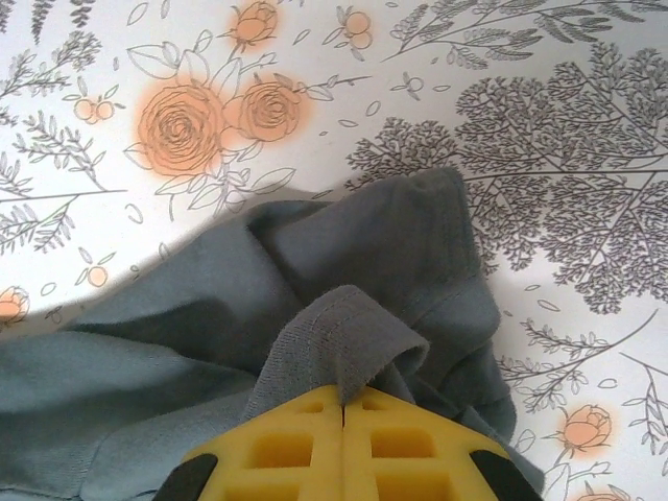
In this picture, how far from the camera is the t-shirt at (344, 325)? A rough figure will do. Its depth is about 0.10 metres.
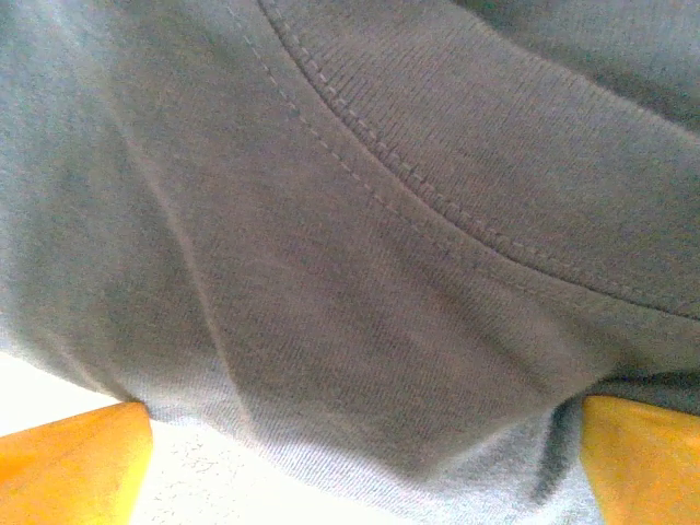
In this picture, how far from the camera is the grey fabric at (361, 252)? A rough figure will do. Its depth is about 0.09 metres.
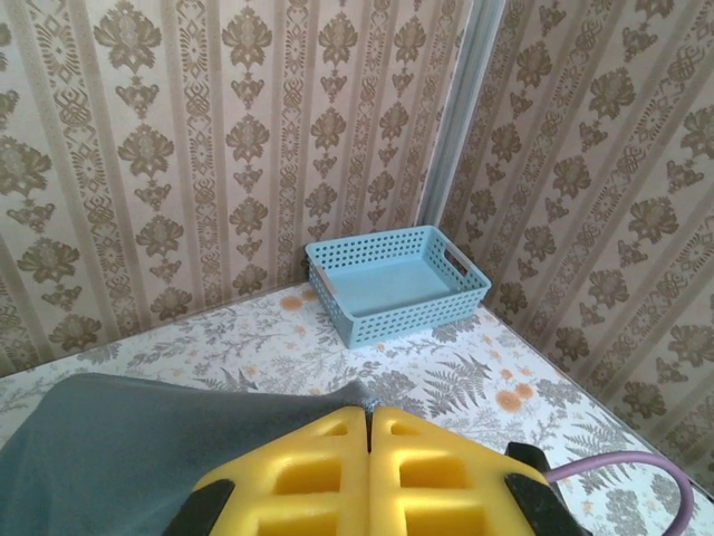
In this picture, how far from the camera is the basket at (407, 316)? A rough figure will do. Its depth is about 0.74 metres.
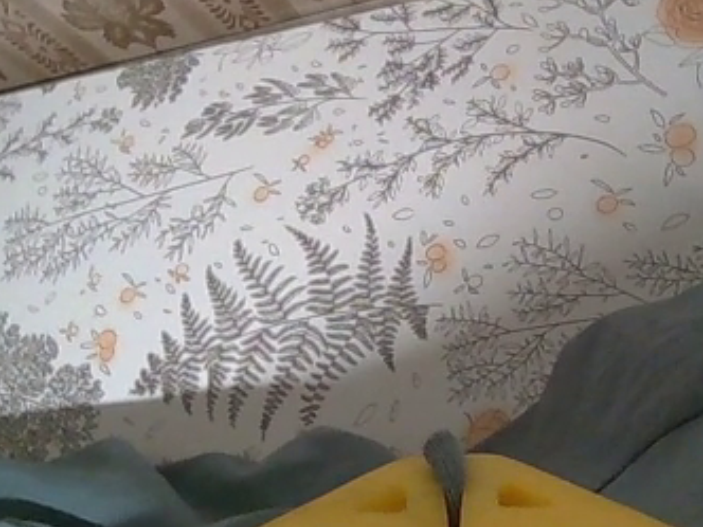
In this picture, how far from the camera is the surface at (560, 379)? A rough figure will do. Its depth is about 0.32 metres.
